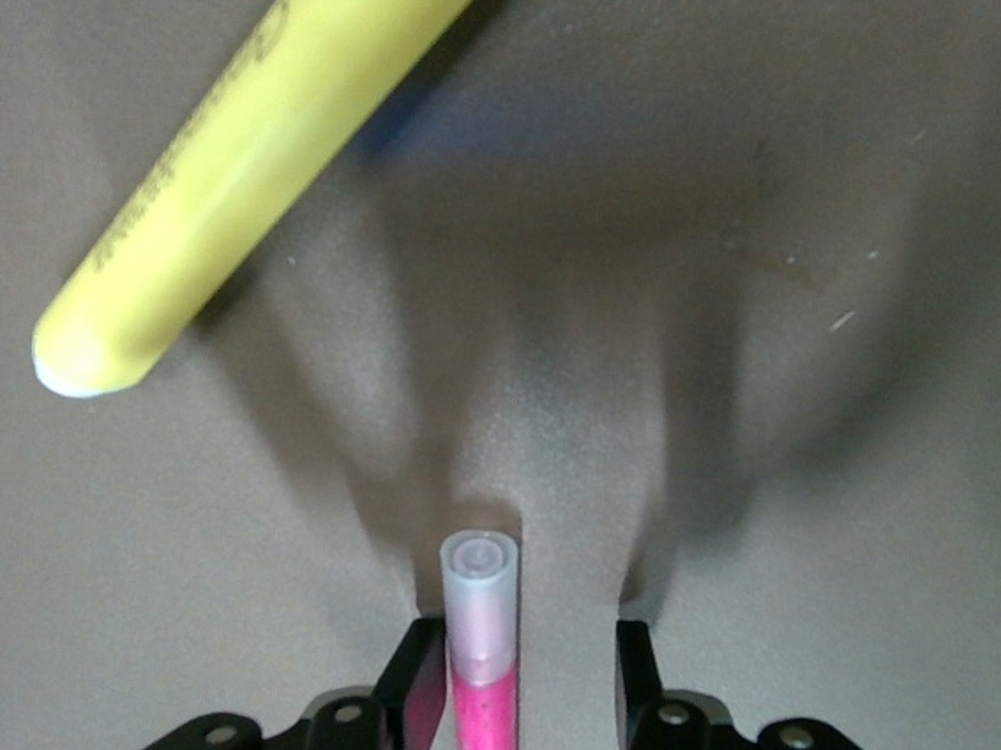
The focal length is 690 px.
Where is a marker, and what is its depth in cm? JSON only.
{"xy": [481, 560], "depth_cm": 13.9}
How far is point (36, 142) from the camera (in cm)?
9.6
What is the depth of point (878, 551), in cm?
14.4
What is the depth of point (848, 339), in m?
0.11
